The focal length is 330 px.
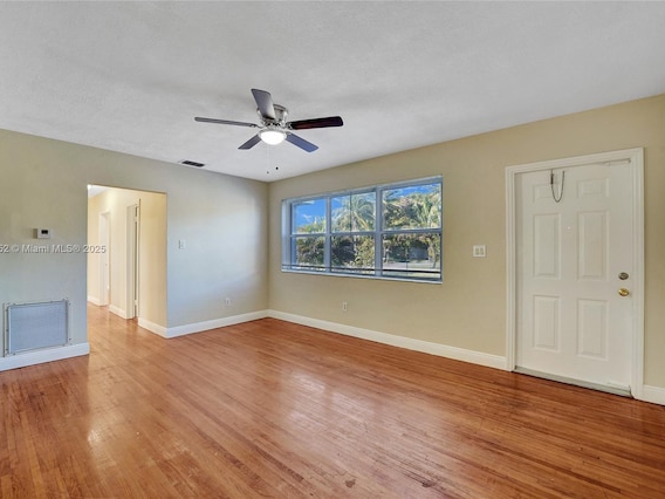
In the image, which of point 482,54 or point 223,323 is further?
point 223,323

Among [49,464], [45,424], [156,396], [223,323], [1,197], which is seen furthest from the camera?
[223,323]

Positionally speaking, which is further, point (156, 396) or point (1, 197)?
point (1, 197)

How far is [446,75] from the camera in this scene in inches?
91.1

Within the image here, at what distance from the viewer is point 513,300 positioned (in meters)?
3.31

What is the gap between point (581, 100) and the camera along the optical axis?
2.71m

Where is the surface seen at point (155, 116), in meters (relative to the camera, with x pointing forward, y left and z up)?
(2.99, 1.64, 1.23)

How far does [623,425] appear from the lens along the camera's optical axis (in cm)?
232

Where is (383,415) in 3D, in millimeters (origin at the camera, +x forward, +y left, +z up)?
(2480, -386, -1261)

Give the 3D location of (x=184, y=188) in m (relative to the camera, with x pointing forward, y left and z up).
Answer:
(4.79, 2.20, 0.91)

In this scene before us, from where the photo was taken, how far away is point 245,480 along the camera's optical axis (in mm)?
1784

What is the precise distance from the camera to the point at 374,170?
4.45m

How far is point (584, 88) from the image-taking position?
251cm

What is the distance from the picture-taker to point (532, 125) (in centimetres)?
319

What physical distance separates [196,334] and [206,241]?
1.41 m

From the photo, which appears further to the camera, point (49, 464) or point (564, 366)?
point (564, 366)

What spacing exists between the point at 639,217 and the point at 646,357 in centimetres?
115

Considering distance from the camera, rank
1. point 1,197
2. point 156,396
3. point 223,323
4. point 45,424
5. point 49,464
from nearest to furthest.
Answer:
1. point 49,464
2. point 45,424
3. point 156,396
4. point 1,197
5. point 223,323

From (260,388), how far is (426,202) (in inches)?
110

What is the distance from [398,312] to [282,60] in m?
3.11

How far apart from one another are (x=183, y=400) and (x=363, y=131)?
3020mm

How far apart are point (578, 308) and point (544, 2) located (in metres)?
2.55

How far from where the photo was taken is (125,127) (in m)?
3.24
